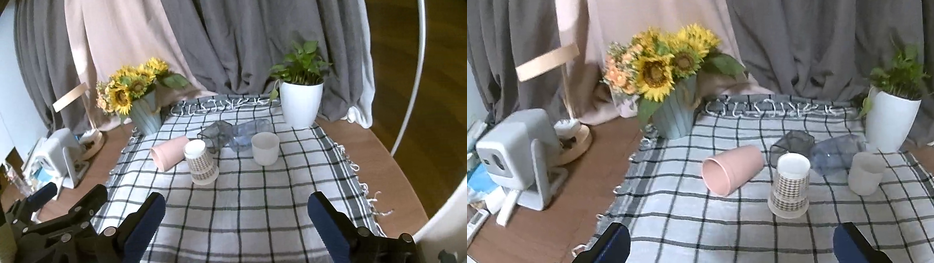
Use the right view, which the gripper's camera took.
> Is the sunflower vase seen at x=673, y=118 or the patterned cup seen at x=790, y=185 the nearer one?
the patterned cup
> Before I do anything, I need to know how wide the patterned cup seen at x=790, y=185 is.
around 5.6 cm
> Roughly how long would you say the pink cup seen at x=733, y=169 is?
around 11.9 cm
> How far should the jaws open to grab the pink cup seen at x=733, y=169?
around 6.8 cm
